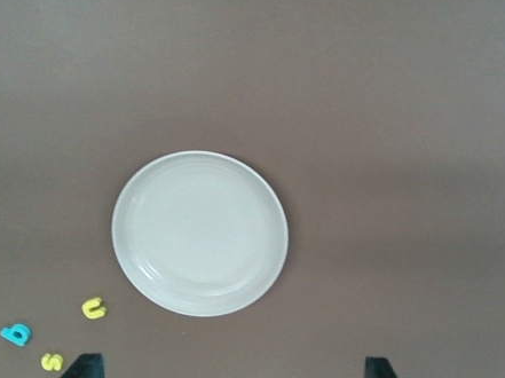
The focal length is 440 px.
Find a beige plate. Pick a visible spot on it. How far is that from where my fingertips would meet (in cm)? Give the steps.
Where the fingertips would meet: at (238, 367), depth: about 16.4 cm
Beige plate: at (202, 231), depth: about 51.9 cm
Forward = object depth - fingertip depth = 51.9 - 16.4 = 35.5 cm
Right of the fingertips: about -6.5 cm
Down from the fingertips: about -2.9 cm
Straight-line distance = sqrt(forward^2 + right^2 + down^2) = sqrt(35.5^2 + (-6.5)^2 + (-2.9)^2) = 36.2 cm
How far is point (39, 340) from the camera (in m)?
0.570
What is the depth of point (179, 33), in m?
0.465
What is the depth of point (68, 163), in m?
0.504
